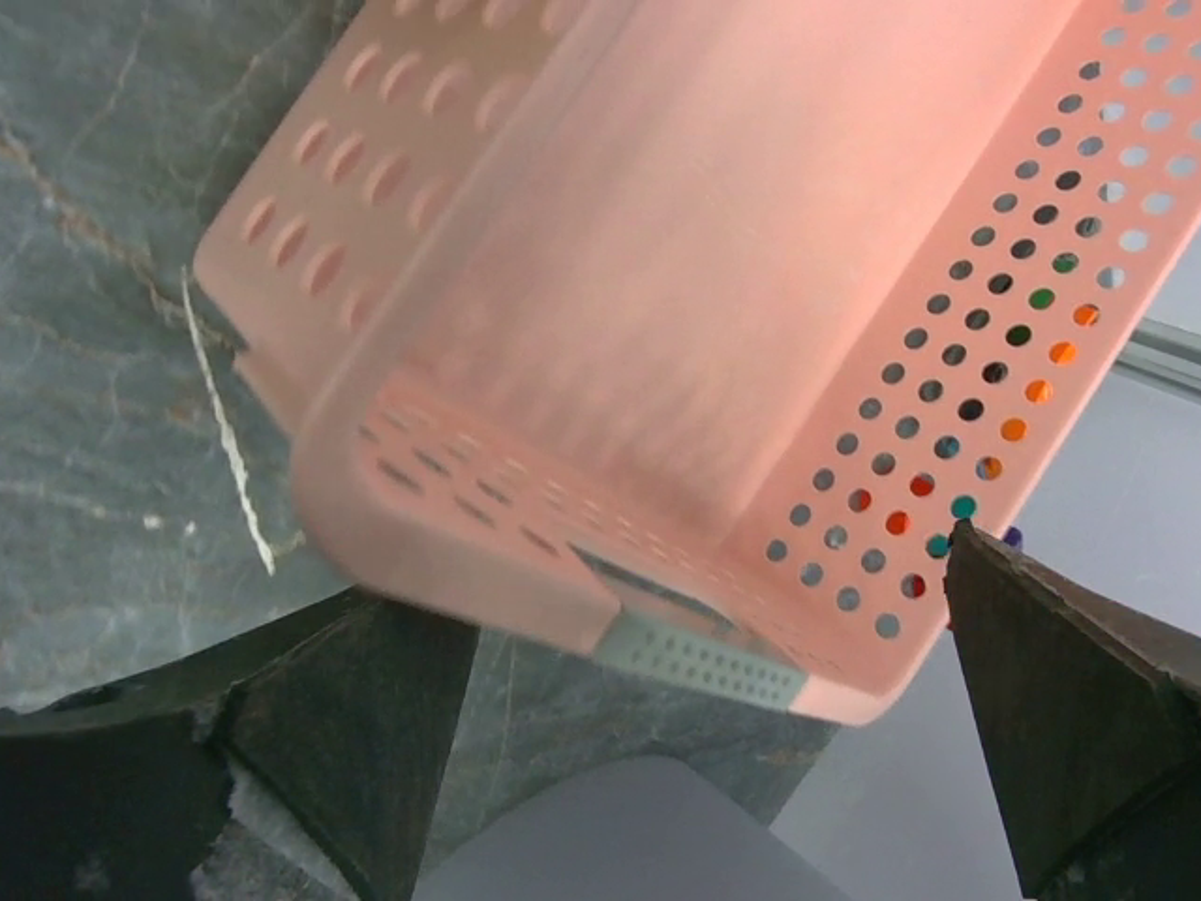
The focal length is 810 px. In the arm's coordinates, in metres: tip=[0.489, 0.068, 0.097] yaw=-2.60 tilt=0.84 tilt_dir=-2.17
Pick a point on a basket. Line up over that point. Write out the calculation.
Basket: pixel (684, 273)
Going straight down, the gripper lands at: (489, 400)
Offset right in the image ≈ 0.063 m
Offset up in the image ≈ 0.015 m
Image right, in the arm's axes = (cos(yaw), sin(yaw)) = (cos(-2.60), sin(-2.60)) = (-0.857, -0.516)
Image up, in the arm's axes = (-sin(yaw), cos(yaw)) = (0.516, -0.857)
Move = offset right × image right + offset up × image up = 0.063 × (-0.857, -0.516) + 0.015 × (0.516, -0.857) = (-0.046, -0.045) m
Goal = tip + move = (0.489, 0.068) + (-0.046, -0.045) = (0.443, 0.023) m
Distance to move = √((-0.046)² + (-0.045)²) = 0.064 m
Lined up before the move (within 0.02 m)? 0.064 ≥ 0.02, so no
